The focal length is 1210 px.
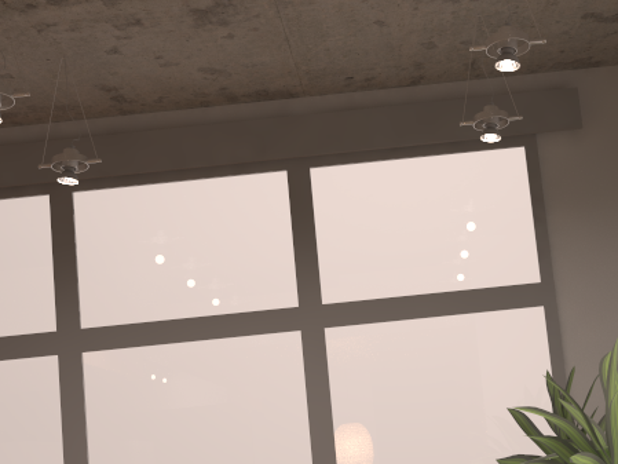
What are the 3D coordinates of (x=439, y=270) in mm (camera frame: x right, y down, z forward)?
(550, 162, 5073)

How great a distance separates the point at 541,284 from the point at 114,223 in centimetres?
182

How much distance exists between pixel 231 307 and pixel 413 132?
1065mm

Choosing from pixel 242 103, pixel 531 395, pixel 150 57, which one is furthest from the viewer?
pixel 242 103

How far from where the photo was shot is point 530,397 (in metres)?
4.94

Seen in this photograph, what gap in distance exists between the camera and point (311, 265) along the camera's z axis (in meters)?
5.12

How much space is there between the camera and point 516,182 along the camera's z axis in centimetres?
512

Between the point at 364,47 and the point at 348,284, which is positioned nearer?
the point at 364,47

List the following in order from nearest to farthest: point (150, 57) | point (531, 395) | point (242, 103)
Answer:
point (150, 57), point (531, 395), point (242, 103)

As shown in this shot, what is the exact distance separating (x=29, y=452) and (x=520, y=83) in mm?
2585

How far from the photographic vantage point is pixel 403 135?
5.15m

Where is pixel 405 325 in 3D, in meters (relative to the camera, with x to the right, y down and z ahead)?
(0.40, 0.39, 5.05)

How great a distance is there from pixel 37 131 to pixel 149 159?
1.70 ft

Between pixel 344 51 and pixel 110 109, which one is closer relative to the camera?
pixel 344 51

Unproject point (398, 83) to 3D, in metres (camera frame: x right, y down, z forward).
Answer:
(0.38, -0.63, 5.18)

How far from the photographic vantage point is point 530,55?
16.3ft

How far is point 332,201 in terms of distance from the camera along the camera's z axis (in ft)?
17.0

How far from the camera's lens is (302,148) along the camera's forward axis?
518cm

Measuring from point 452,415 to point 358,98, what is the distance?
1.41 metres

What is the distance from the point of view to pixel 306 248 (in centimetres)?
514

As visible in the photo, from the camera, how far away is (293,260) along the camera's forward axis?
5.14 metres

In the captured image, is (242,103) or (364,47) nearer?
(364,47)

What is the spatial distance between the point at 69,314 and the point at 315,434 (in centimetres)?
115
